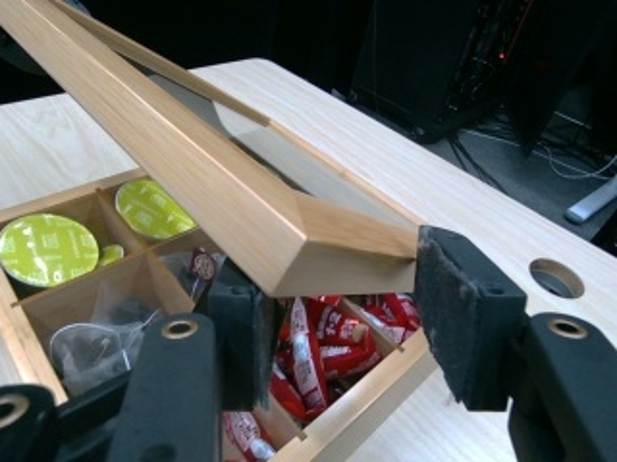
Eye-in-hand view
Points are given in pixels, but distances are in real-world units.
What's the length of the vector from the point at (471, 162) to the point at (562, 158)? Looks like 0.492 metres.
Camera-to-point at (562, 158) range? Estimated at 1.902 metres.
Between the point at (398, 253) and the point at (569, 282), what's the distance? Looks like 0.379 metres.
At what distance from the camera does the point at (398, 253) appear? Depth: 0.100 metres.
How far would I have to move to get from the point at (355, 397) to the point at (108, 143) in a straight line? Looks like 0.393 metres.
